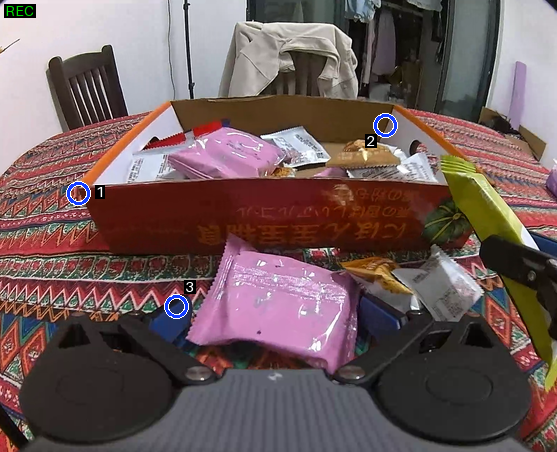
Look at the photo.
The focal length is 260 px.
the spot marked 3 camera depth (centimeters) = 11.8
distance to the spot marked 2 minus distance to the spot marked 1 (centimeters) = 8.3
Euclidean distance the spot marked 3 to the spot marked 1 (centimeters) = 27.4
